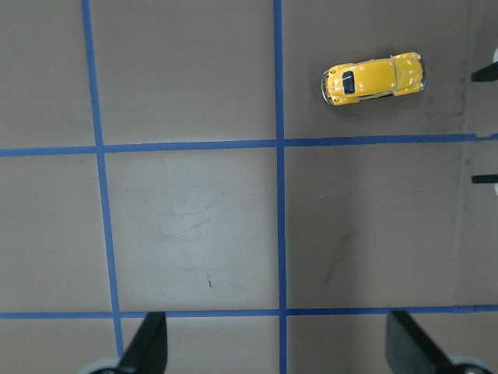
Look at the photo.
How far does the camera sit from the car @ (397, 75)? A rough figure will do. 41 cm.
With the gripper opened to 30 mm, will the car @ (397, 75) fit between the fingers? No.
